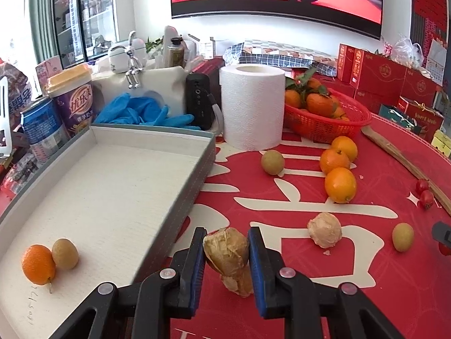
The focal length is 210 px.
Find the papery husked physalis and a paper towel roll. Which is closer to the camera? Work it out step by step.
Papery husked physalis: at (228, 257), depth: about 9.9 cm
Paper towel roll: at (251, 106), depth: about 22.6 cm
Comparison: 9.9 < 22.6
Closer to the camera: papery husked physalis
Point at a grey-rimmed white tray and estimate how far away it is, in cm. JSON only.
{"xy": [130, 184], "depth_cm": 21.2}
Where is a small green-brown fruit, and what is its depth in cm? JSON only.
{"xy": [65, 252], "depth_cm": 12.3}
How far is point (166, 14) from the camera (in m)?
1.394
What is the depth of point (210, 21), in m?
1.425
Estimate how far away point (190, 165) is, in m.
0.233
